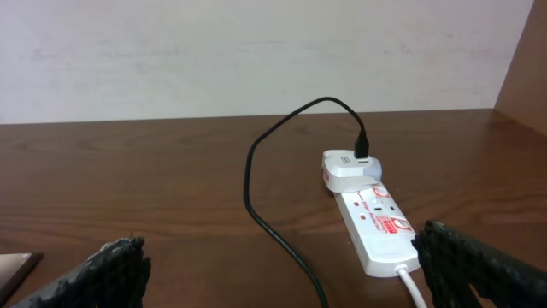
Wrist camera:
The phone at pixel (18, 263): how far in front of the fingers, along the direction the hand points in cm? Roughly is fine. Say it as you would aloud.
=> thirteen centimetres
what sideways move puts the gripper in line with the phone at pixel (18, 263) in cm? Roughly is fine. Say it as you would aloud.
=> left: twenty-five centimetres
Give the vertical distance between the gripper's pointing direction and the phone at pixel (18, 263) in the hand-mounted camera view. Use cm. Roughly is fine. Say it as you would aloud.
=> down: fifteen centimetres
